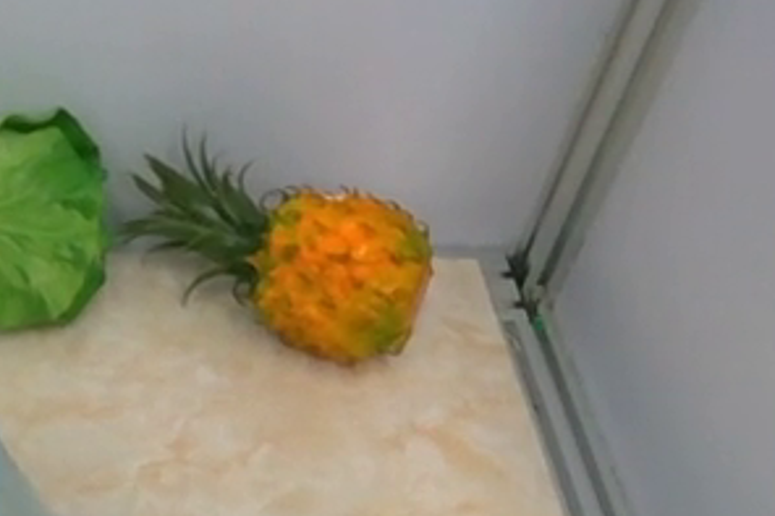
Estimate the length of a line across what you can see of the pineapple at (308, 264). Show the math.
True size ≈ 18.0 cm
Endpoints: (150, 214), (419, 300)
Size in the image = √((419 − 150)² + (300 − 214)²) = 282 px
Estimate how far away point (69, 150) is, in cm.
67.1
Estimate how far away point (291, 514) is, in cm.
63.9
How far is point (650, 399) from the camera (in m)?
0.72
